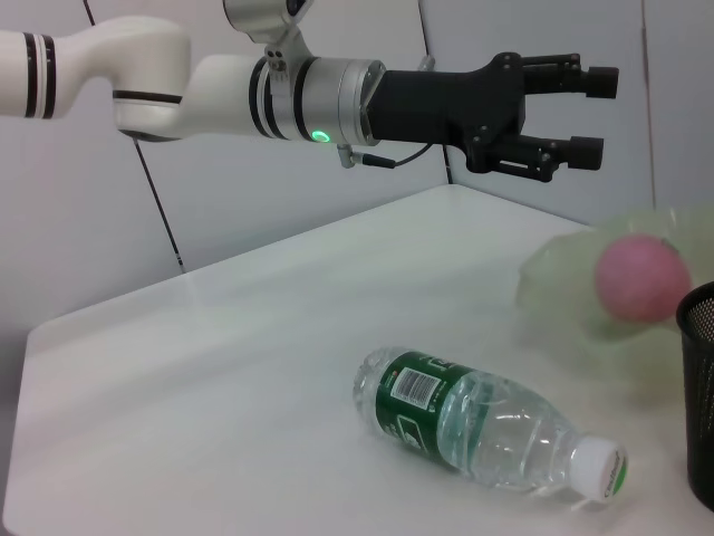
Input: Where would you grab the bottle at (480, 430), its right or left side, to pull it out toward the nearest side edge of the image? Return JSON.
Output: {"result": "right"}
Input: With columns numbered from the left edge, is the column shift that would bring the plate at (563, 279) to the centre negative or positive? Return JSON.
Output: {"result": "negative"}
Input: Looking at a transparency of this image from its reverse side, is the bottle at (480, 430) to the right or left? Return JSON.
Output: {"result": "left"}
